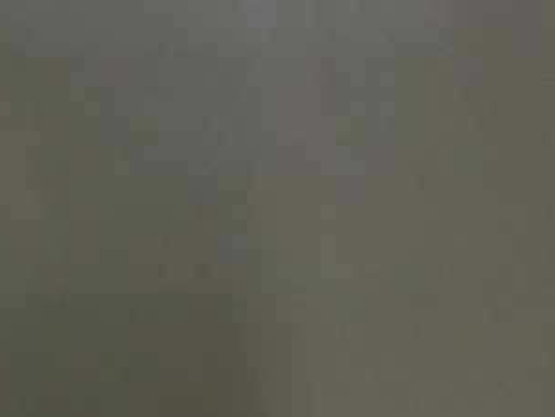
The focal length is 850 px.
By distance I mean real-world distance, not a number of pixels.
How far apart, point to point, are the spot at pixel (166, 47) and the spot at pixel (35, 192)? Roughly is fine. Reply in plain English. Around 70 millimetres, point to point.
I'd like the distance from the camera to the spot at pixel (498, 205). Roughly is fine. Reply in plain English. Depth: 303 millimetres.
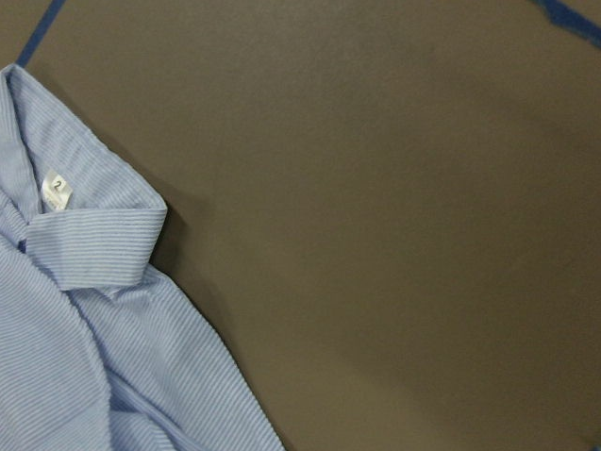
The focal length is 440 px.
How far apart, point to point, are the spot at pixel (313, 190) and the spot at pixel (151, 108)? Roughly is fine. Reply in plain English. Around 115 millimetres, point to point.
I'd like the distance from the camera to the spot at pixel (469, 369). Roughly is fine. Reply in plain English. Depth: 200 millimetres.
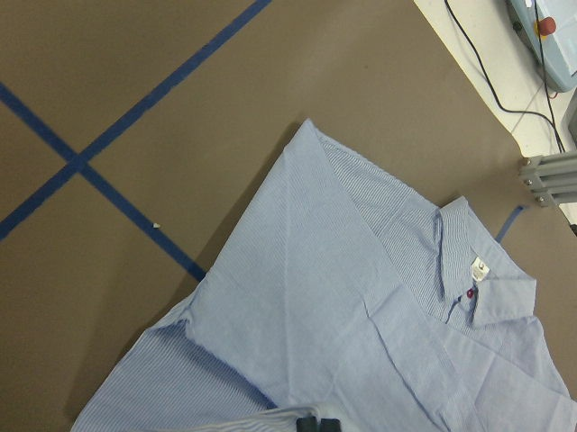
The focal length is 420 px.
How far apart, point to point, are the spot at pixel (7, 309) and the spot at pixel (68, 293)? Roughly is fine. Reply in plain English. Around 40 millimetres, point to point.
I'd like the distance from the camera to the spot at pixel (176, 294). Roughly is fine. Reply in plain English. Depth: 354 millimetres.
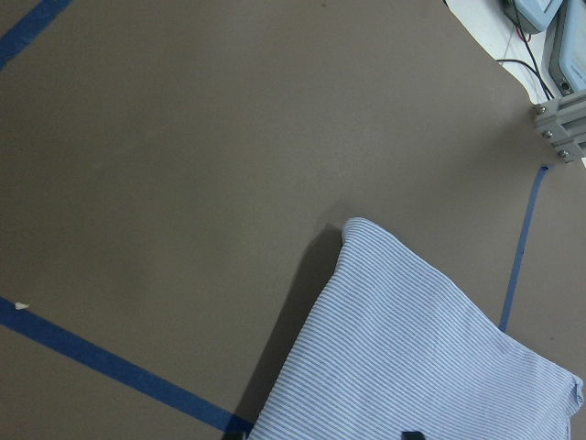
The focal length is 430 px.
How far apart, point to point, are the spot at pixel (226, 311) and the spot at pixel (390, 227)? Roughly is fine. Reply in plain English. Around 143 millimetres, point to point.
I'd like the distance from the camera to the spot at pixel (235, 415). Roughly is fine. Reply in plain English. Depth: 235 millimetres.
